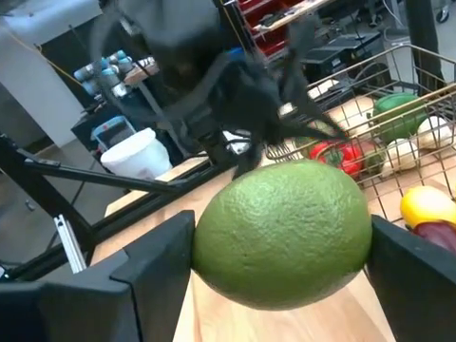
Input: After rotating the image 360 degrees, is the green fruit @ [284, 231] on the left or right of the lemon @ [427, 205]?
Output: left
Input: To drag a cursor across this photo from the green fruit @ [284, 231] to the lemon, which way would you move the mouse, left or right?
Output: right
